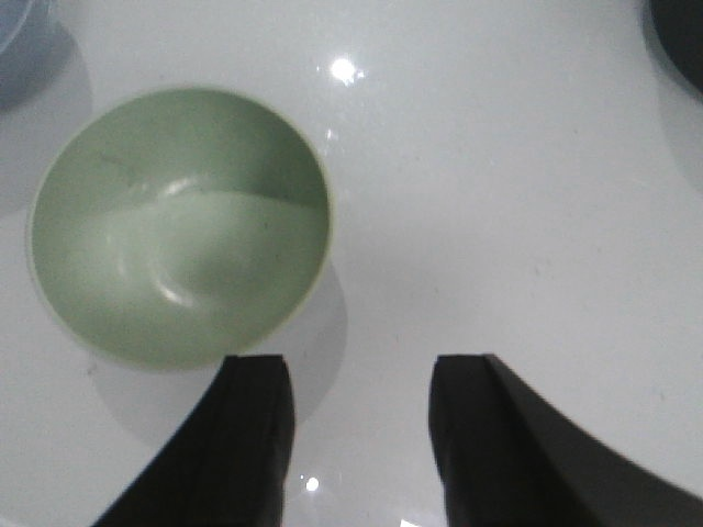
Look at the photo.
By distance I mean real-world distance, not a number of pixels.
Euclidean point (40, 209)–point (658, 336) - 11.8 inches
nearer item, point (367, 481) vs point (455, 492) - Point (455, 492)
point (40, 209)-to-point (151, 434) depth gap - 1.4 inches
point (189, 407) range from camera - 10.8 inches
